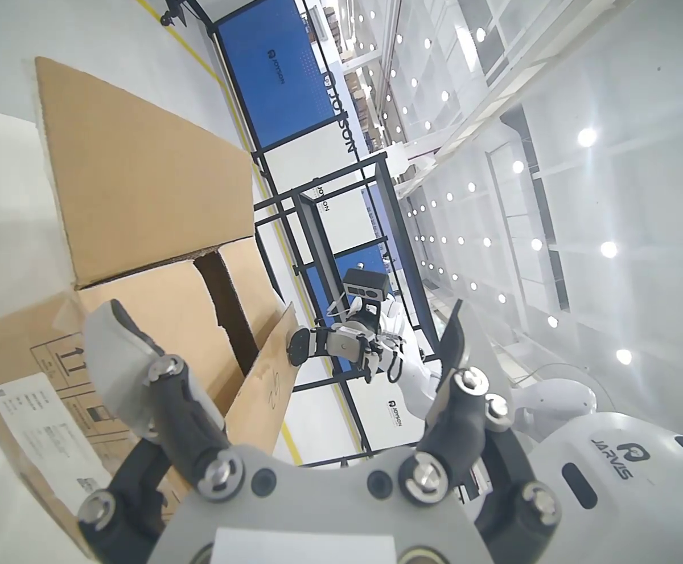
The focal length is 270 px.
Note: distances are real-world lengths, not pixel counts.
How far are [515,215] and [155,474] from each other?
622.0cm

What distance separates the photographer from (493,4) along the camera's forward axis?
3775 millimetres

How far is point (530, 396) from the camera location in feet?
1.864

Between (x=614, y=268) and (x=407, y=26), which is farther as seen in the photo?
(x=407, y=26)

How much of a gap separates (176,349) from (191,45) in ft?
10.768

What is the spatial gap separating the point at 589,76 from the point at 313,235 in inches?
198.88

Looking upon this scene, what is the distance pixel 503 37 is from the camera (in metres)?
3.949

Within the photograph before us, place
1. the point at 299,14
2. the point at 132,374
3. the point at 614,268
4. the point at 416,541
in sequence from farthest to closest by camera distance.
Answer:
the point at 614,268, the point at 299,14, the point at 132,374, the point at 416,541

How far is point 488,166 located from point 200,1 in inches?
206.82

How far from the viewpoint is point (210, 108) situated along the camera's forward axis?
2362 millimetres

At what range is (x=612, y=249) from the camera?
12.088 ft

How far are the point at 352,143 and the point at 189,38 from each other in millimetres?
1808

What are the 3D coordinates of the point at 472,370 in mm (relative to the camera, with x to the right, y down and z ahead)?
(41, 28, 86)

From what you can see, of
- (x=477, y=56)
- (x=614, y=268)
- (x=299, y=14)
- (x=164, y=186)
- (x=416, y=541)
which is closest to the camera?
(x=416, y=541)

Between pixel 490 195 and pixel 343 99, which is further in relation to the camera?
pixel 490 195

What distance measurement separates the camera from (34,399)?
0.148 m

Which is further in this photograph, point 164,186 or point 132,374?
point 164,186

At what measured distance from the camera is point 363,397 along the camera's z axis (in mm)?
3353

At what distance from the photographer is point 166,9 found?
199.8 centimetres

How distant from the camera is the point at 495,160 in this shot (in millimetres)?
5407

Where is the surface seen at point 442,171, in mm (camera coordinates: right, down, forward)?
(2213, -2426, 6136)

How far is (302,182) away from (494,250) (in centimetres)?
434.3

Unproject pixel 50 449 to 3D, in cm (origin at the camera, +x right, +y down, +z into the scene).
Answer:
(-21.2, 12.2, 16.4)
